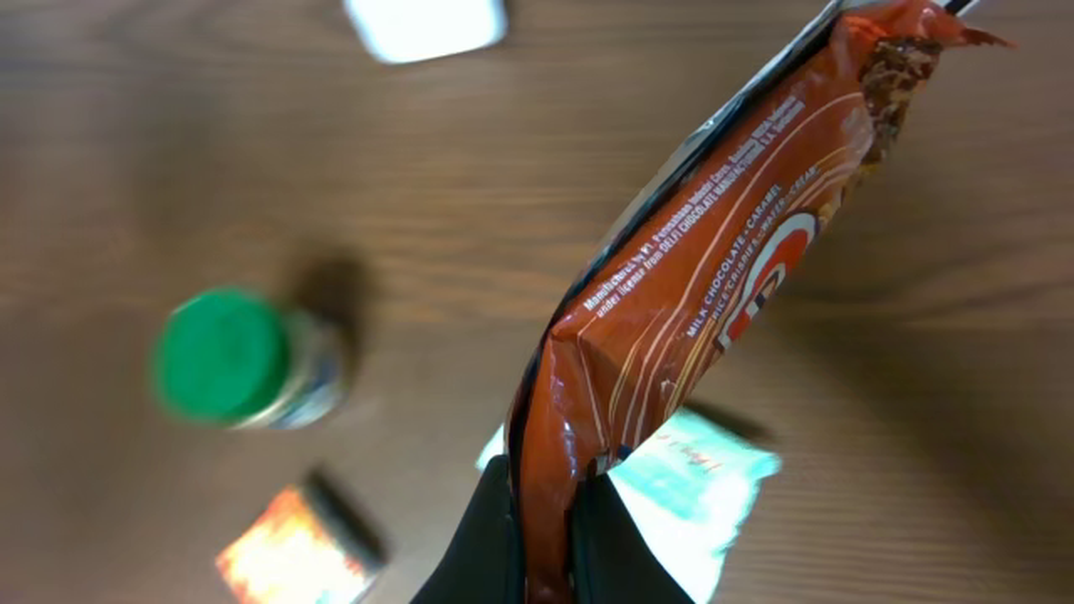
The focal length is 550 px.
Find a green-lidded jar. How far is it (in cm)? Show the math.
Position in the image: (247, 363)
Edge pixels: (249, 292), (249, 426)
Span in pixels = 426 − 292 = 134 px
Actual span ≈ 6.8 cm
Depth = focal length × actual span ÷ span in pixels = 550 × 6.8 ÷ 134 = 27.9 cm
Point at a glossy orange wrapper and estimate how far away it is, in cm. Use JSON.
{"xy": [725, 220], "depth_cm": 8.9}
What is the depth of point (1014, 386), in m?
0.281
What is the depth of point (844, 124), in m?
0.098
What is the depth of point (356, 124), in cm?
38.9
